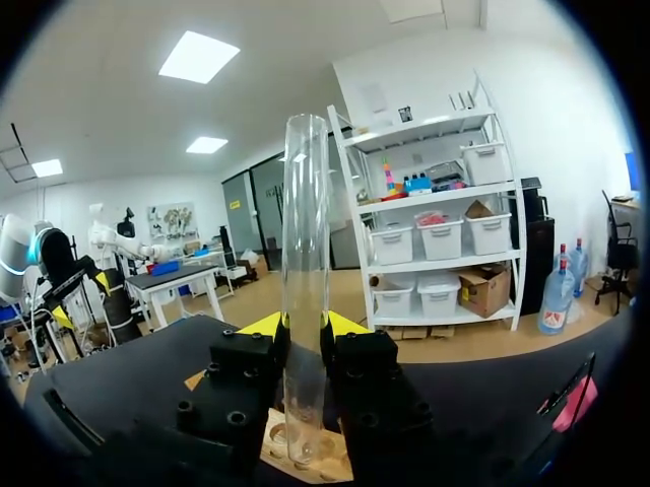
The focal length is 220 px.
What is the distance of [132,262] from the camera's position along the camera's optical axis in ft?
6.29

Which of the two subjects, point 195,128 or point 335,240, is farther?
point 335,240

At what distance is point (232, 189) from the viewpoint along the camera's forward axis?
4.61m

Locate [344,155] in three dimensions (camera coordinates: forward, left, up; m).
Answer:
(1.387, -0.224, 0.550)

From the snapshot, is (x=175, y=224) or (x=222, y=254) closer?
(x=222, y=254)

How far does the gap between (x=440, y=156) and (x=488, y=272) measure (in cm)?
96.7

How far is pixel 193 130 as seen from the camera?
2.65 meters

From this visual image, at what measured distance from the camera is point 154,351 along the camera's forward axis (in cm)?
34.3

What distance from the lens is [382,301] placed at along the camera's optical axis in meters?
1.42

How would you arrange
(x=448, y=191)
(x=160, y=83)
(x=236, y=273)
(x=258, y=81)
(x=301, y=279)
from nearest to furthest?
(x=301, y=279) → (x=448, y=191) → (x=160, y=83) → (x=258, y=81) → (x=236, y=273)

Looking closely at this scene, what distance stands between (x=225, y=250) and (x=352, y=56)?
345.1 cm

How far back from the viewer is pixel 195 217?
13.635 ft

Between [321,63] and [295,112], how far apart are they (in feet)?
3.96

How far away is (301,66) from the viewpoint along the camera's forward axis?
5.868ft

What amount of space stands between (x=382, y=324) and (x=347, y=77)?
216.9cm

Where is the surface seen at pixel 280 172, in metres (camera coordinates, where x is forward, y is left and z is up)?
(3.831, 0.574, 1.169)

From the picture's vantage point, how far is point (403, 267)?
1.28 metres
